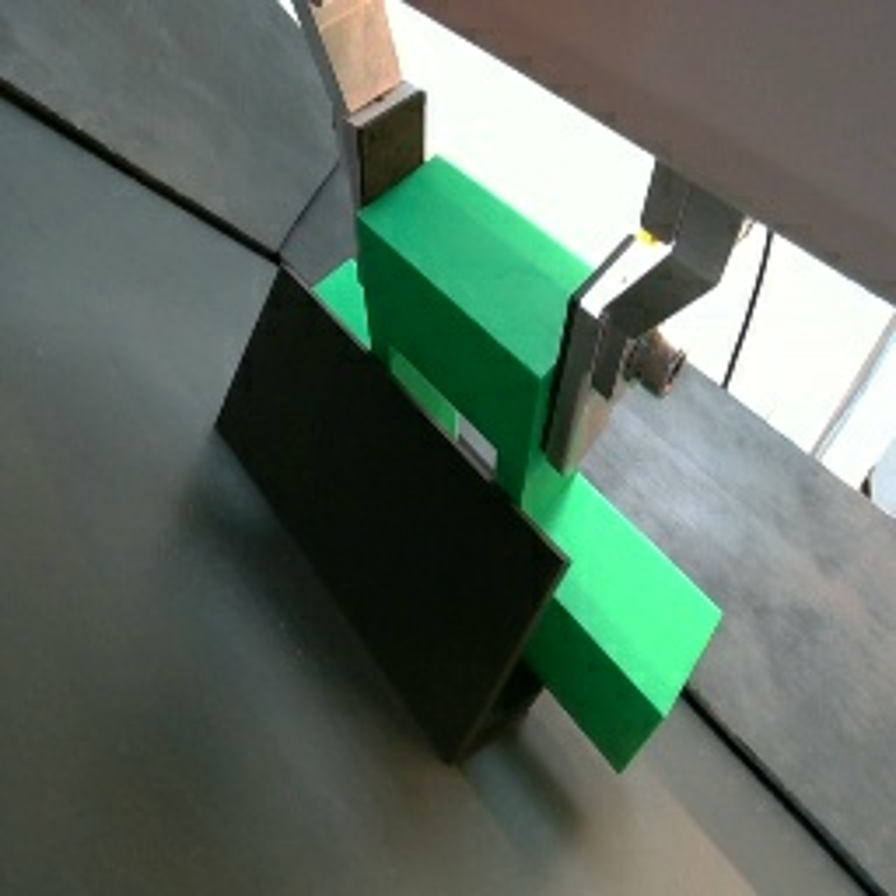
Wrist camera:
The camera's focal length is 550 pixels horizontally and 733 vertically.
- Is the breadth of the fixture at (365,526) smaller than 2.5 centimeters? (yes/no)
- No.
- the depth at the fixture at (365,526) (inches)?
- 6.1 inches.
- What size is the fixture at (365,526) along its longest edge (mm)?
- 117 millimeters.
